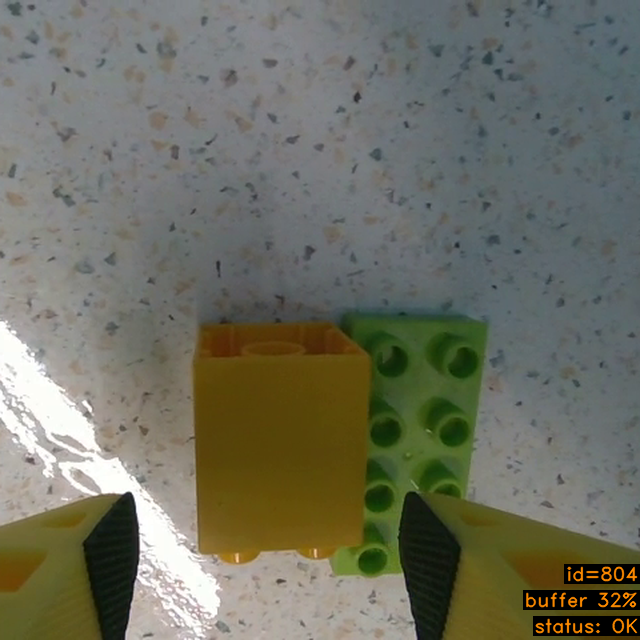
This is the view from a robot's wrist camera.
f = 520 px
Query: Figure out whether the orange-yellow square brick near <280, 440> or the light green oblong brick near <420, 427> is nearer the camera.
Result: The orange-yellow square brick
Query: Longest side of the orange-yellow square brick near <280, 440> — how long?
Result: About 4.7 cm
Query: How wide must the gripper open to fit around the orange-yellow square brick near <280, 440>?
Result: About 3.1 cm
